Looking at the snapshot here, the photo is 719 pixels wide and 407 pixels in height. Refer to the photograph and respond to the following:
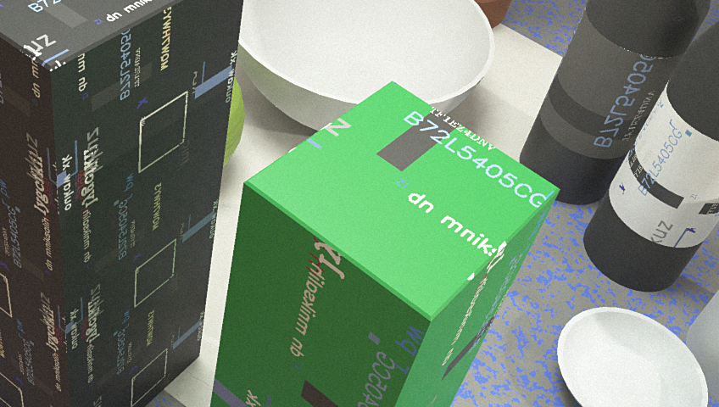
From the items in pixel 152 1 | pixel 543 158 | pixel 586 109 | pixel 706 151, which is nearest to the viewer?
pixel 152 1

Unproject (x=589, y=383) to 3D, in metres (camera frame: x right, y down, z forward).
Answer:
(0.118, 0.093, 0.466)

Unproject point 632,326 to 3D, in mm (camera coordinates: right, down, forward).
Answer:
(147, 66, 488)

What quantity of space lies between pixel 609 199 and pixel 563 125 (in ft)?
0.168

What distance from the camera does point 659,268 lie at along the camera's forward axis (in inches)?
20.04

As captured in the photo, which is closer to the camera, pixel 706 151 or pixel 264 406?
pixel 264 406

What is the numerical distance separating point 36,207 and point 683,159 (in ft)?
1.051

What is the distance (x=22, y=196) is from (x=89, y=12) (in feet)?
0.209

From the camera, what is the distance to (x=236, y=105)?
476 mm

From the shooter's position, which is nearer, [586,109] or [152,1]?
[152,1]

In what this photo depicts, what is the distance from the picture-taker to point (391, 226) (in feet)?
0.833

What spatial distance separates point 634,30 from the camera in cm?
47.2

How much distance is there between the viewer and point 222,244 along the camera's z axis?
0.484 meters

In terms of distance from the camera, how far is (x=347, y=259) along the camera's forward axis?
0.799 feet

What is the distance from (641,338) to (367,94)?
0.229 m

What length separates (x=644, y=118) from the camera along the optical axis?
520 millimetres

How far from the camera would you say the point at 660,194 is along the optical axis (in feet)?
1.563

